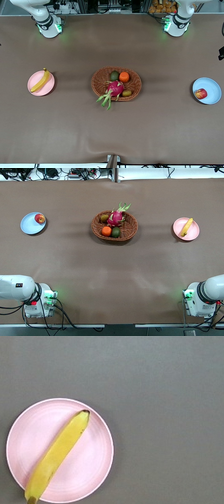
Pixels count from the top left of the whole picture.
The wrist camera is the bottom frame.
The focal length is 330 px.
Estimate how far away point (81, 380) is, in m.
0.617
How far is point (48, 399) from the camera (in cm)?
60.8
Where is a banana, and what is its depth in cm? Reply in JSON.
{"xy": [55, 457], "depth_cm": 58.9}
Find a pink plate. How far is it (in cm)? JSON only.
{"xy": [91, 457], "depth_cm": 62.1}
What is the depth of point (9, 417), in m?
0.626
